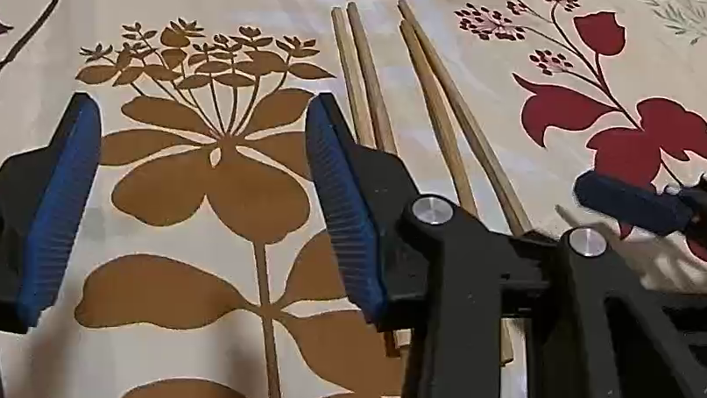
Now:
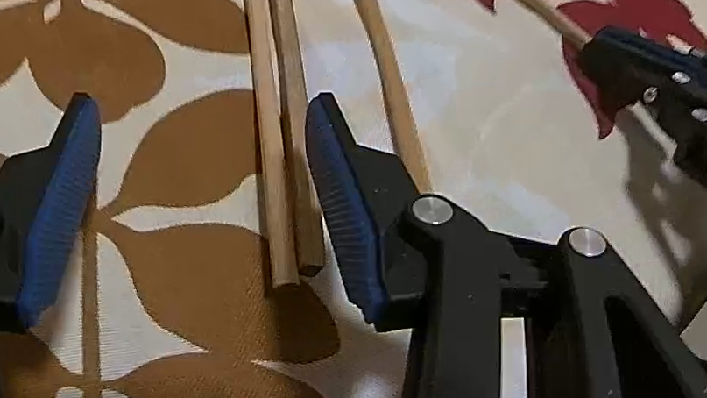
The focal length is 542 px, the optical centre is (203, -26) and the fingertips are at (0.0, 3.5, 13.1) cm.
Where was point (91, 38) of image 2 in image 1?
[249, 179]
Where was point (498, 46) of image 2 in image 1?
[548, 176]
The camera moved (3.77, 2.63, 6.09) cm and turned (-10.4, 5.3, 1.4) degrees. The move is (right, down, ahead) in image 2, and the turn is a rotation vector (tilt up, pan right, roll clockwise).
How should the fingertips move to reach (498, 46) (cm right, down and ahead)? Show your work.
Match in image 1: (548, 176)
Lens distortion: too large to triangulate
Depth by eye ≈ 18.9 cm
Right of the camera ≈ 11.6 cm
Down from the camera ≈ 2.8 cm
Offset = (right, down, depth) − fingertips = (11.6, 2.8, 18.9) − (0.0, 3.5, 13.1) = (11.6, -0.7, 5.8) cm
Between the fingers? no
